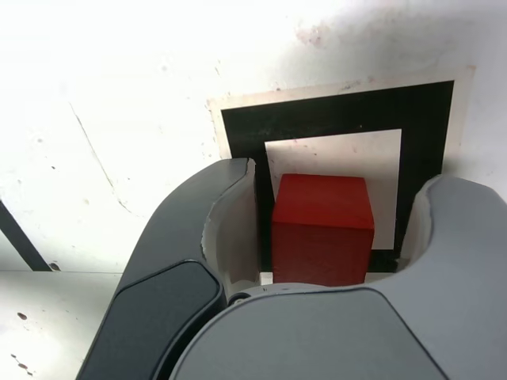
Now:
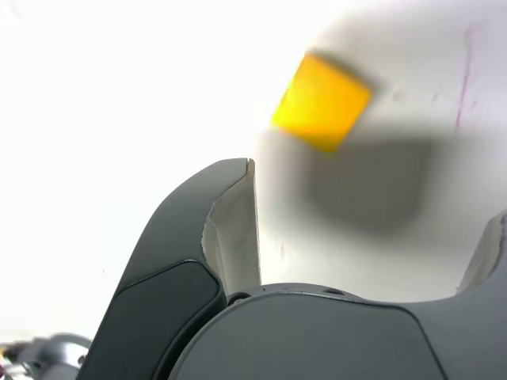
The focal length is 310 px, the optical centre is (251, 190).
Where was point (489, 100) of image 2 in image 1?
out of view
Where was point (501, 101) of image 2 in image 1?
out of view
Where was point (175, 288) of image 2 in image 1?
on the gripper
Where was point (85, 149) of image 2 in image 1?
out of view
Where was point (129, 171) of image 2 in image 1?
out of view
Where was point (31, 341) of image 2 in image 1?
out of view
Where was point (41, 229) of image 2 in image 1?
out of view
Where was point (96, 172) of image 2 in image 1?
out of view
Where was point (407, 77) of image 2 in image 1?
out of view
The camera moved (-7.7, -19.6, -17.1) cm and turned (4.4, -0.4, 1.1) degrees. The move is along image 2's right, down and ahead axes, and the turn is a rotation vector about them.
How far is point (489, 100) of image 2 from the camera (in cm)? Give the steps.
In image 1: out of view, so can't triangulate
Depth ~ 18.2 cm
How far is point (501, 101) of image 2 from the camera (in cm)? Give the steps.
In image 1: out of view, so can't triangulate
Depth ~ 18.1 cm
